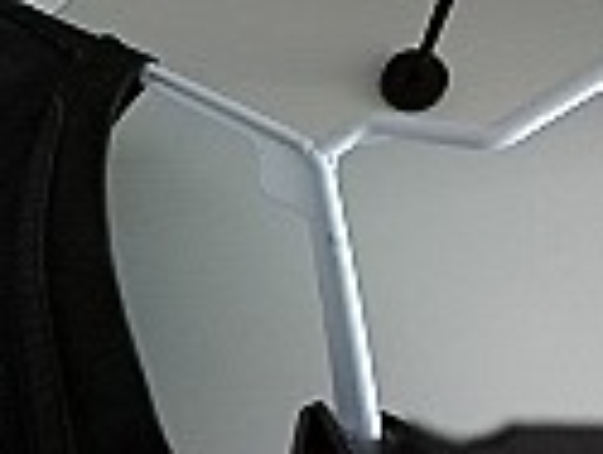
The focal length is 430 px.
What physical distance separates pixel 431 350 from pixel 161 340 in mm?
180

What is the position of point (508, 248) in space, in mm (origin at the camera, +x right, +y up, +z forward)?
(134, -14, 295)

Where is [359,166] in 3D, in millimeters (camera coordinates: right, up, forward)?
(41, 43, 316)

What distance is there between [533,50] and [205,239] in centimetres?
27.1

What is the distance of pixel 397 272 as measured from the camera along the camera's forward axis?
29.6 centimetres

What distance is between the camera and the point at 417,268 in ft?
0.970

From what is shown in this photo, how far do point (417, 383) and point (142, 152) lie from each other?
10.02 inches

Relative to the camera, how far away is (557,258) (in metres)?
0.293

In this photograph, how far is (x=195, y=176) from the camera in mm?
315

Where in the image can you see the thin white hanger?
(344,301)

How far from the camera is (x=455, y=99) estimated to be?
32.3 centimetres

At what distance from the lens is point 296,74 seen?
336 mm

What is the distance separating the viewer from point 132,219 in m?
0.310

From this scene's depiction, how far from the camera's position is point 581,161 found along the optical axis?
1.006 feet

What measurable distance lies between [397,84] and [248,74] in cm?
11.3
